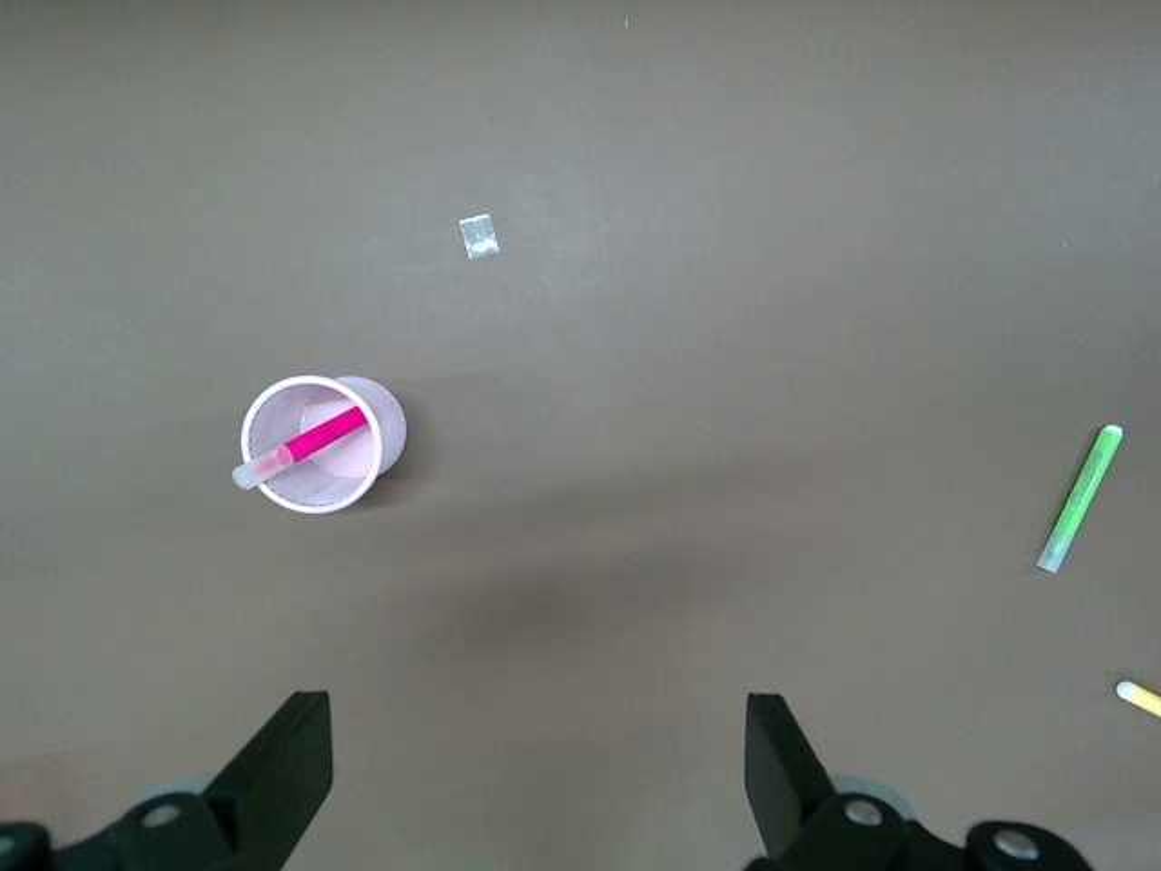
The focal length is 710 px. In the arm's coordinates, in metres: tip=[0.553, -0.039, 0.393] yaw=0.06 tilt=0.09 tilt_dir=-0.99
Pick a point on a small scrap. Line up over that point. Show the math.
Small scrap: pixel (479, 238)
Spot straight below the gripper: (552, 440)
Error right in the picture ~ -0.050 m
Error up in the picture ~ 0.156 m
Picture right, in the arm's axes = (cos(yaw), sin(yaw)) = (cos(0.06), sin(0.06)) = (0.998, 0.060)
Picture up, in the arm's axes = (-sin(yaw), cos(yaw)) = (-0.060, 0.998)
Move = error right * picture right + error up * picture up = -0.050 * (0.998, 0.060) + 0.156 * (-0.060, 0.998) = (-0.059, 0.153) m
Goal = tip + move = (0.553, -0.039) + (-0.059, 0.153) = (0.494, 0.114) m
Distance to move = sqrt((-0.059)**2 + 0.153**2) = 0.164 m
Lined up before the move (within 0.02 m)? 0.164 >= 0.02, so no
